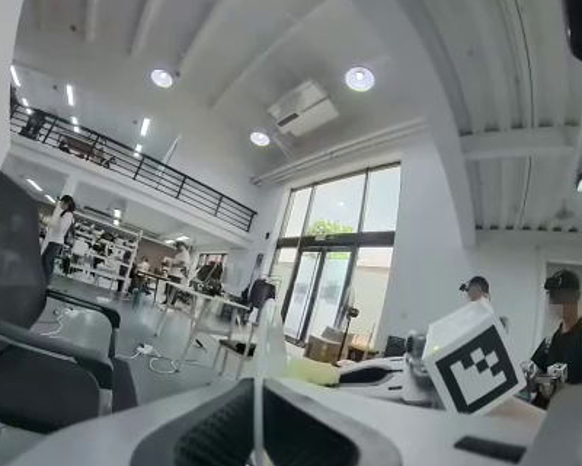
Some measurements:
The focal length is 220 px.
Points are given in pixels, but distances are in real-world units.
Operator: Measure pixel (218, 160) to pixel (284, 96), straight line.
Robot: 2.75 m
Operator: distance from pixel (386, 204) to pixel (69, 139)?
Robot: 7.50 m
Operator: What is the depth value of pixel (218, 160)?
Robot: 6.40 m
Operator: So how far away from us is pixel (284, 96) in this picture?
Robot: 4.76 m
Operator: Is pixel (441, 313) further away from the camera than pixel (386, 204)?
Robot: No
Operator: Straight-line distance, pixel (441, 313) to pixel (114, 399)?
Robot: 3.81 m
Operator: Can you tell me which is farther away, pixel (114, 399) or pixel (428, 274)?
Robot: Pixel (428, 274)
